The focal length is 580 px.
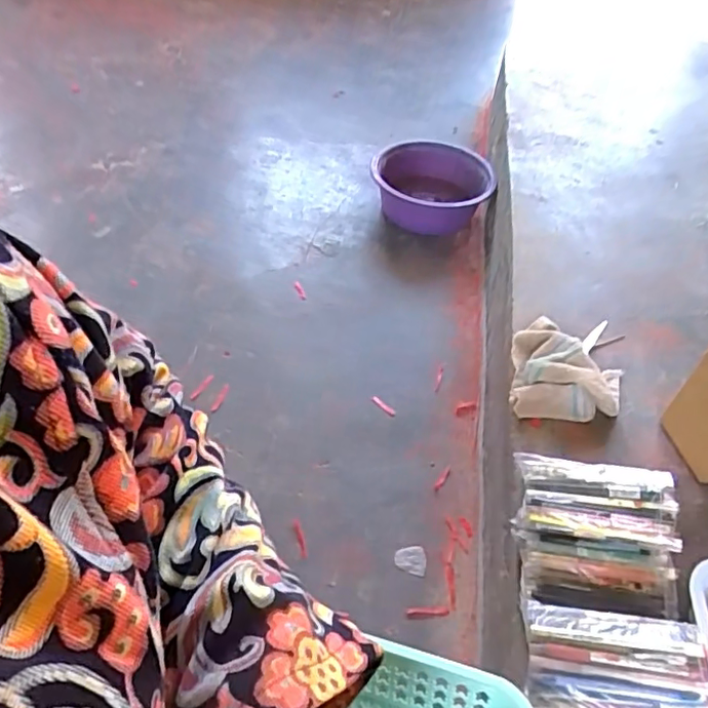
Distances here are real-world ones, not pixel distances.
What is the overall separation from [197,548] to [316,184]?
1.319 metres

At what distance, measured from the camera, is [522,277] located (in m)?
1.001

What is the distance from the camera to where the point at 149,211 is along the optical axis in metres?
1.441

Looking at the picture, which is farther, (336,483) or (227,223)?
(227,223)

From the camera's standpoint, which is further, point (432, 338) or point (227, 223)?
point (227, 223)

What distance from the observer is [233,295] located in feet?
3.900

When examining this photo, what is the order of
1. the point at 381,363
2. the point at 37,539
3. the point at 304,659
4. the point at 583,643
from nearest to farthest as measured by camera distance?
1. the point at 37,539
2. the point at 304,659
3. the point at 583,643
4. the point at 381,363

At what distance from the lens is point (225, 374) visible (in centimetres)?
105.4

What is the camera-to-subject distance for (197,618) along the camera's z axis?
0.883 feet

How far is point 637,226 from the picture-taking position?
114.9 cm

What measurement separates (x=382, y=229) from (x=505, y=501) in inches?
30.56

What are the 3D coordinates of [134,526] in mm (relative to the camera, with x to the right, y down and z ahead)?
(-82, 65, 218)

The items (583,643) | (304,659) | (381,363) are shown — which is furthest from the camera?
(381,363)

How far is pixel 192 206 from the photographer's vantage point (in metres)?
1.485

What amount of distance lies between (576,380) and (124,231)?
107.4 centimetres

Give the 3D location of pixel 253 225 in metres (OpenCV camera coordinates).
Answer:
(-0.239, -0.308, 1.388)

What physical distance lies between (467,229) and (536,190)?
0.192 meters

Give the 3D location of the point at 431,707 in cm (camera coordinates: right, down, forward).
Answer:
(4.5, 20.8, 34.1)

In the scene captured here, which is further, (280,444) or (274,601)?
(280,444)

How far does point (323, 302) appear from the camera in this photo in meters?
1.179

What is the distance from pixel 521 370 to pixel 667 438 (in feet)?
0.678

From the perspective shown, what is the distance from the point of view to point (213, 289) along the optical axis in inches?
47.13

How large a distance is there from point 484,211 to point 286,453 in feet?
2.331
